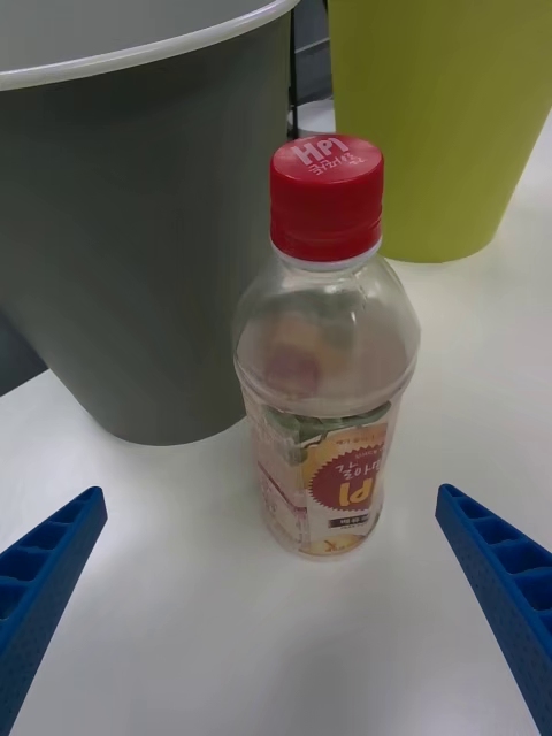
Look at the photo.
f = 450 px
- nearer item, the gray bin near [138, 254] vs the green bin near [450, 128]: gray bin
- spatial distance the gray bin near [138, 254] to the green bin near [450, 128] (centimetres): 26.4
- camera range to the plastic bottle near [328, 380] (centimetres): 13.9
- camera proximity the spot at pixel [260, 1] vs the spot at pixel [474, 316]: spot at pixel [260, 1]
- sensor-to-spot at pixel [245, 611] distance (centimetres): 23.7
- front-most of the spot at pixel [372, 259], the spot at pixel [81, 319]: spot at pixel [372, 259]
